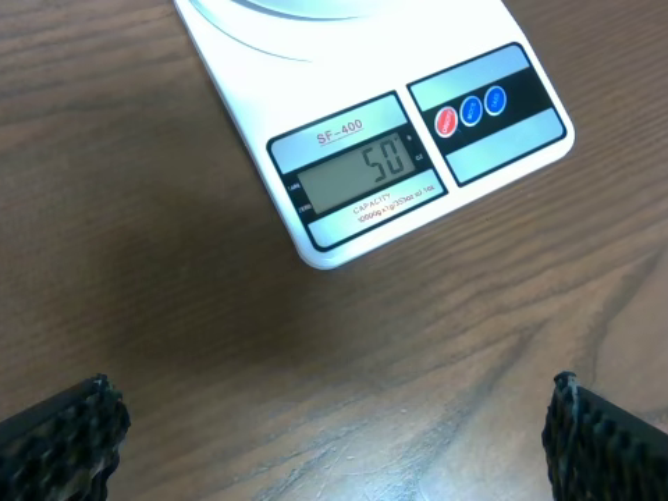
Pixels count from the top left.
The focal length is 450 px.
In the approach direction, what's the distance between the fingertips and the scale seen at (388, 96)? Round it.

Approx. 15cm

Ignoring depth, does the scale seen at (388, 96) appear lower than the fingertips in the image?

No

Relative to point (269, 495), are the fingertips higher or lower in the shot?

Higher

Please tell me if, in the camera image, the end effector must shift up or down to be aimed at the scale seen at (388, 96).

Up

